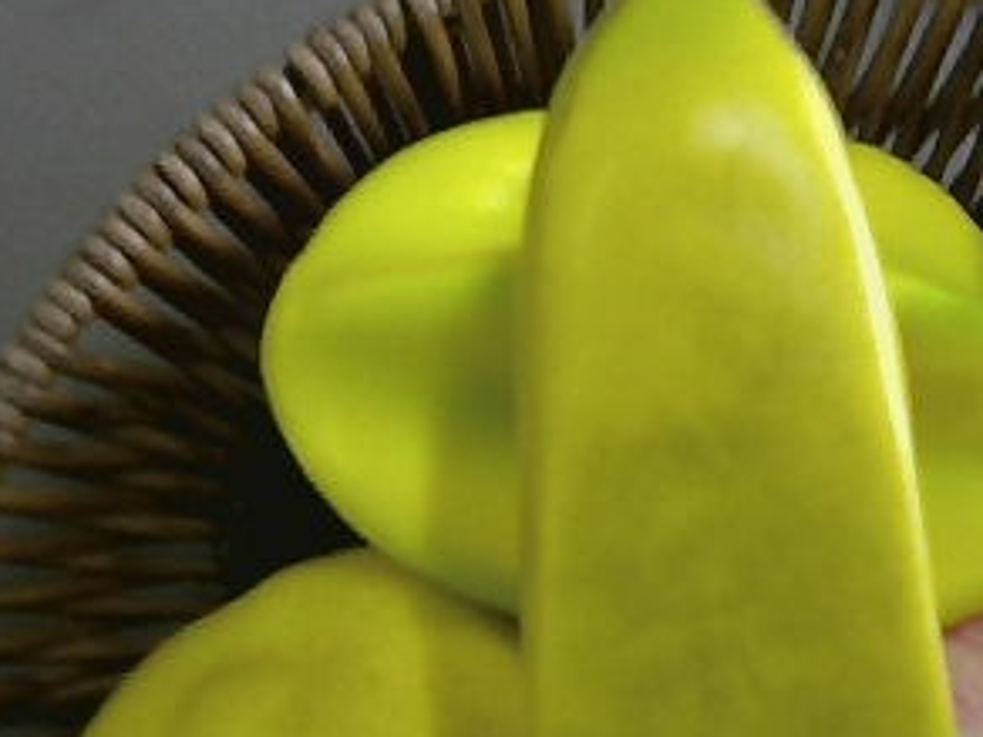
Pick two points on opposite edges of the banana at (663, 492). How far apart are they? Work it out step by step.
Real span: about 3.4 cm
Edge pixels: (525, 495), (912, 487)
Span in the image = sqrt((912 - 525)^2 + (495 - 487)^2) = 387 px
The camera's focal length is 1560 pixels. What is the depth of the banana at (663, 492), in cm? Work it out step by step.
Depth = focal length * real span / span in the image = 1560 * 3.4 / 387 = 13.7 cm
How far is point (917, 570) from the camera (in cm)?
13.4
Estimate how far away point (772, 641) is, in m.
0.13
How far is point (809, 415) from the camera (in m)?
0.13
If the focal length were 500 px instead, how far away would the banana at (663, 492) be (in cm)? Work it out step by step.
Depth = focal length * real span / span in the image = 500 * 3.4 / 387 = 4.4 cm
